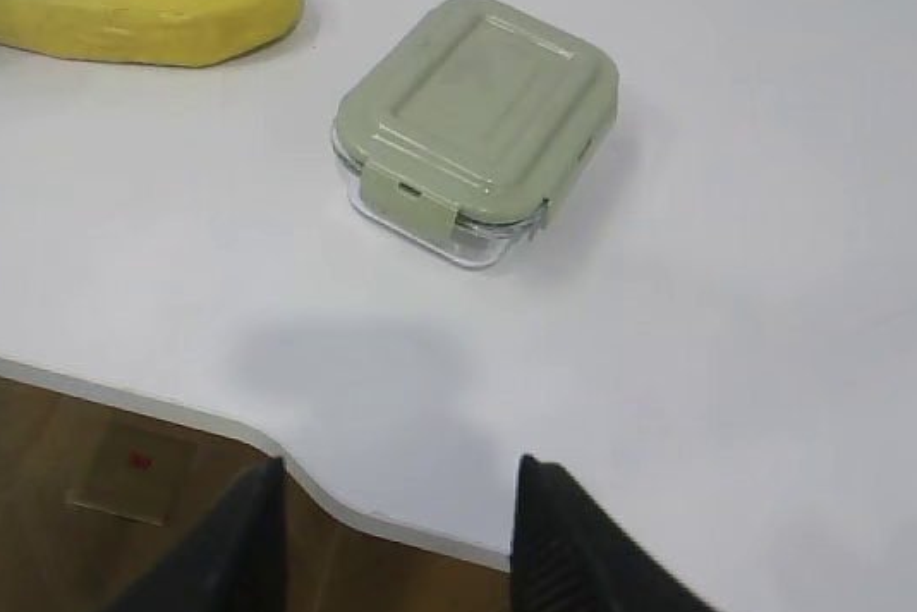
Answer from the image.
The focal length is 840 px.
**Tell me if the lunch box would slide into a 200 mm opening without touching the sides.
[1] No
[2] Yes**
[2]

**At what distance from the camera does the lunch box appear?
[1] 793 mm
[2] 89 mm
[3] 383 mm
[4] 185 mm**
[3]

